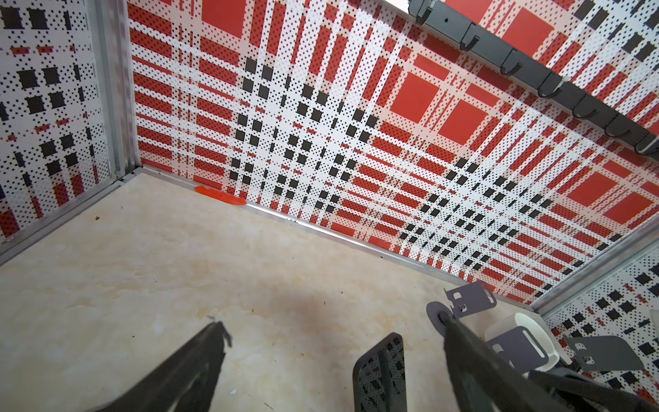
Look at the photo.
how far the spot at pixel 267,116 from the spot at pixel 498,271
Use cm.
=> 75.8 centimeters
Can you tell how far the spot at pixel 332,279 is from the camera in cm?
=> 48.5 centimeters
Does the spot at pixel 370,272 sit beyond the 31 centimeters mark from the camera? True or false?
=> true
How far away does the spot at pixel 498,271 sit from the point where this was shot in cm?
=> 69.7 centimeters
